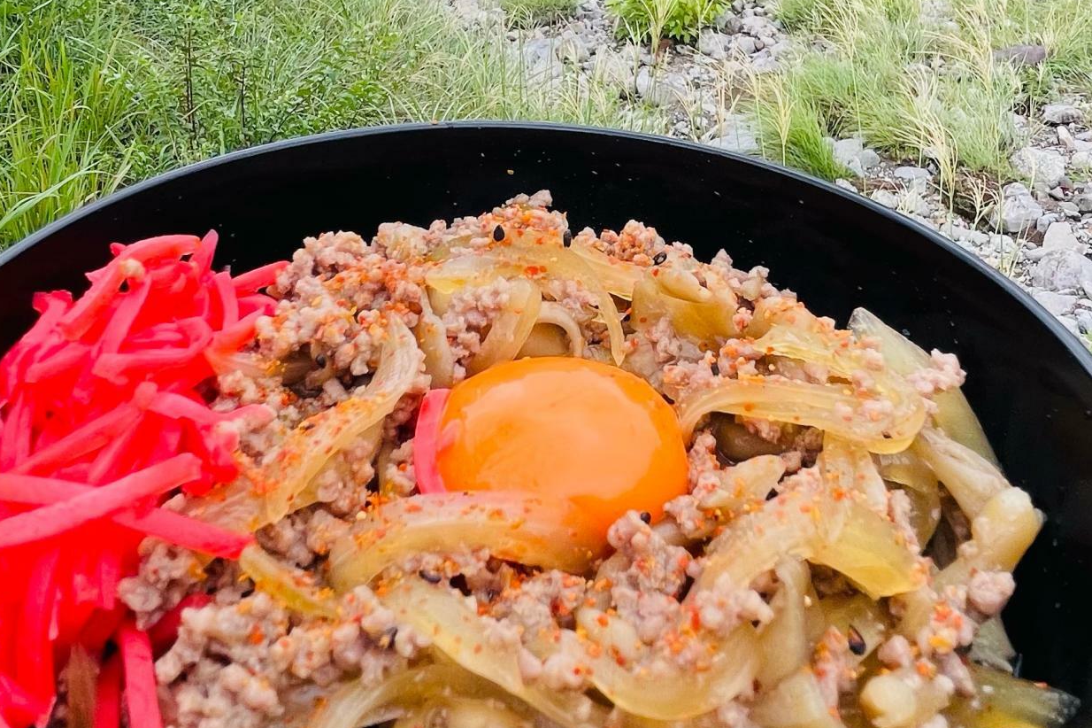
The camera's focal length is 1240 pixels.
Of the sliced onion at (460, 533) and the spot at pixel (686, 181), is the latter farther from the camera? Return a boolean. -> true
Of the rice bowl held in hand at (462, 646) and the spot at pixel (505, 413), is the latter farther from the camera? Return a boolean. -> true
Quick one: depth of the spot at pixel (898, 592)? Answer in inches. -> Estimated at 5.4 inches.
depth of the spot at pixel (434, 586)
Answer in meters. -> Looks like 0.135 meters.
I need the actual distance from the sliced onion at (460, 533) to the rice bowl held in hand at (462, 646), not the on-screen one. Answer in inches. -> Looks like 0.5 inches.
